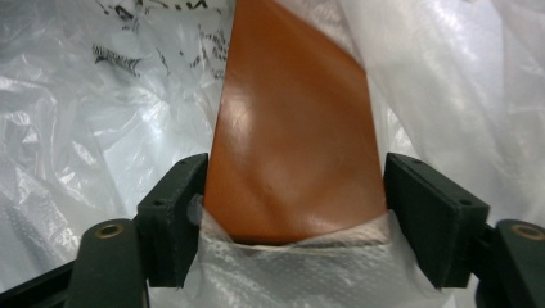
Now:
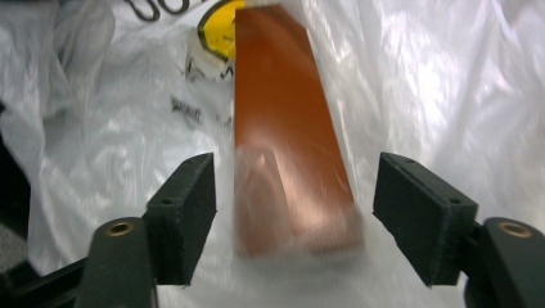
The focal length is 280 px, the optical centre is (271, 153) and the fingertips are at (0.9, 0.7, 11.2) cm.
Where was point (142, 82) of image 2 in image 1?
[46, 27]
